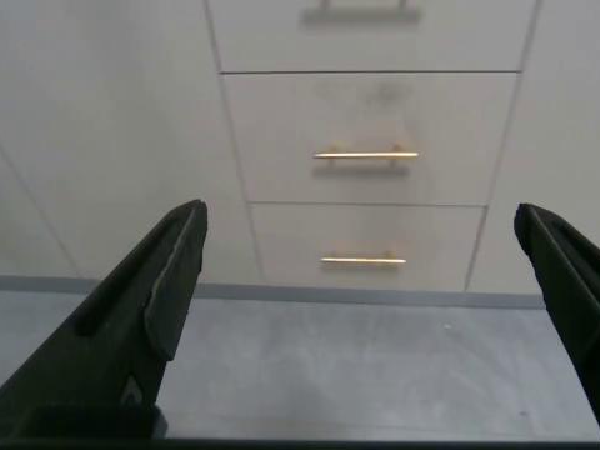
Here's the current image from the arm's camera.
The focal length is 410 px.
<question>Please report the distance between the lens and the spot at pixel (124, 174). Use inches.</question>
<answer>28.5 inches</answer>
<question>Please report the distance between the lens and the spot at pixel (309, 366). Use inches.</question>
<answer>32.6 inches</answer>
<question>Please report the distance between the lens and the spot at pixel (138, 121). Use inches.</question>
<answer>25.6 inches</answer>
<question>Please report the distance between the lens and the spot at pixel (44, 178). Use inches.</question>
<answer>29.9 inches</answer>
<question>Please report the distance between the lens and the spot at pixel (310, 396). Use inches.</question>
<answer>30.8 inches</answer>
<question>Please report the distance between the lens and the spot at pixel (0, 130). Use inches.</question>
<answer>27.7 inches</answer>
